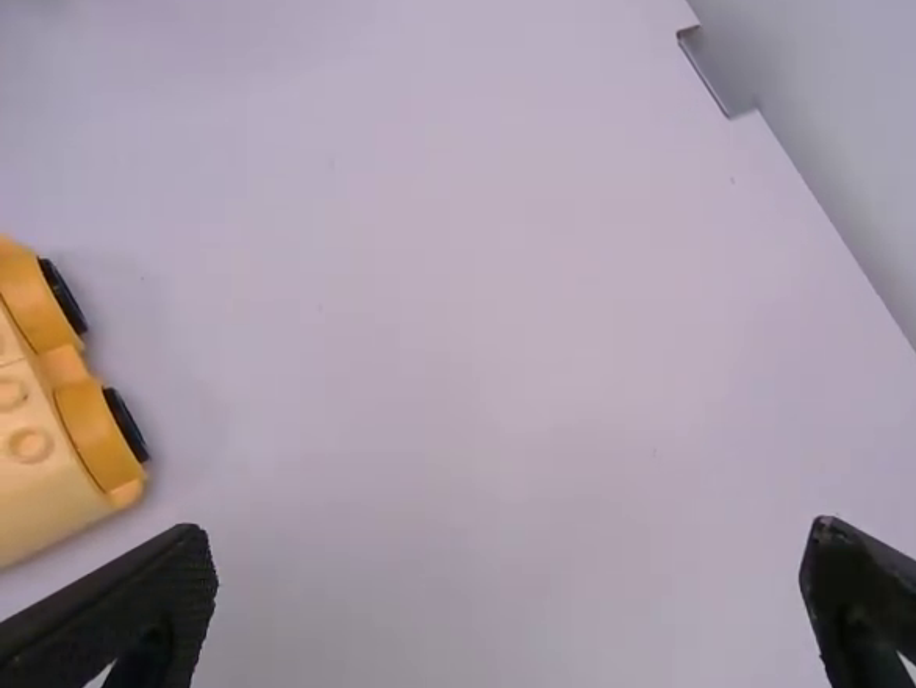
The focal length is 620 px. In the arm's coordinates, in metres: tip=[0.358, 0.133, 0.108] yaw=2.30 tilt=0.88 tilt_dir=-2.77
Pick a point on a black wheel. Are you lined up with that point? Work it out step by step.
Black wheel: at (60, 291)
Going straight down, the gripper lands at: (354, 556)
Offset right in the picture ≈ -0.104 m
Offset up in the picture ≈ 0.081 m
Picture right, in the arm's axes = (cos(yaw), sin(yaw)) = (cos(2.30), sin(2.30)) = (-0.666, 0.746)
Picture up, in the arm's axes = (-sin(yaw), cos(yaw)) = (-0.746, -0.666)
Move = offset right × picture right + offset up × picture up = -0.104 × (-0.666, 0.746) + 0.081 × (-0.746, -0.666) = (0.009, -0.132) m
Target = tip + move = (0.358, 0.133) + (0.009, -0.132) = (0.367, 0.001) m
Length of the move = √(0.009² + (-0.132)²) = 0.132 m
Lined up (within 0.02 m)? 0.132 ≥ 0.02, so no
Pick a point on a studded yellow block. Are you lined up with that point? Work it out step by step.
Studded yellow block: at (71, 471)
Going straight down, the gripper lands at: (354, 556)
Offset right in the picture ≈ -0.086 m
Offset up in the picture ≈ 0.022 m
Picture right, in the arm's axes = (cos(yaw), sin(yaw)) = (cos(2.30), sin(2.30)) = (-0.666, 0.746)
Picture up, in the arm's axes = (-sin(yaw), cos(yaw)) = (-0.746, -0.666)
Move = offset right × picture right + offset up × picture up = -0.086 × (-0.666, 0.746) + 0.022 × (-0.746, -0.666) = (0.041, -0.079) m
Target = tip + move = (0.358, 0.133) + (0.041, -0.079) = (0.399, 0.054) m
Length of the move = √(0.041² + (-0.079)²) = 0.089 m
Lined up (within 0.02 m)? 0.089 ≥ 0.02, so no
